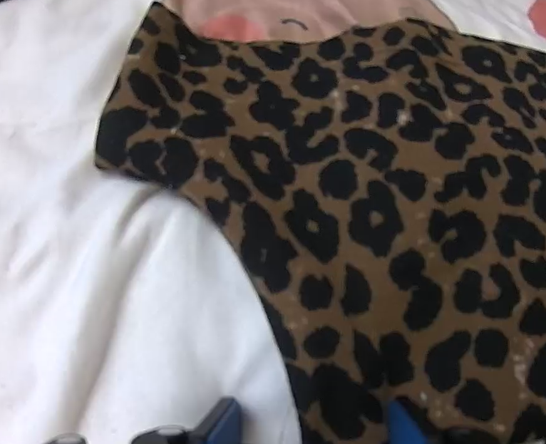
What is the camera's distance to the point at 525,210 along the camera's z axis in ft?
0.547

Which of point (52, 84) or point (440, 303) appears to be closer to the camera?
point (440, 303)

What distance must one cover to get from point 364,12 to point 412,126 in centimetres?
11.9

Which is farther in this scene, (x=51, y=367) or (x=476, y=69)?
(x=476, y=69)

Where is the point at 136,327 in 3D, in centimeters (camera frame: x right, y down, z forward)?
(-4.9, 3.6, 15.5)

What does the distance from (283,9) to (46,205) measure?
165 mm

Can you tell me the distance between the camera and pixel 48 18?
228 millimetres

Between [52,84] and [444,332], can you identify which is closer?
[444,332]

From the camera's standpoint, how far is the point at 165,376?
14.7cm

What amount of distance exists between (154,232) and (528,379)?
153mm

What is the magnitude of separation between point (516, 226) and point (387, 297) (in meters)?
0.063

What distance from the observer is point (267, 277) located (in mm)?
151

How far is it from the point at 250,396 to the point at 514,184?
0.133m

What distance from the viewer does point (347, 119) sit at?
0.188 m

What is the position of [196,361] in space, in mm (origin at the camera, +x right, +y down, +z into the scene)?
(-27, 47, 151)

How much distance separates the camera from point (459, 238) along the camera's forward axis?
0.531ft

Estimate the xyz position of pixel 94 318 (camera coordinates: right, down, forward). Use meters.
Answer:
(-0.064, 0.032, 0.154)

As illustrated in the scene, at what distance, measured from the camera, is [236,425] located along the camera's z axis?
0.419 feet

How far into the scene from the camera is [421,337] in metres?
0.150

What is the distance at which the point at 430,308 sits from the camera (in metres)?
0.153

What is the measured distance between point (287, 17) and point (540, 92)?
0.140 m
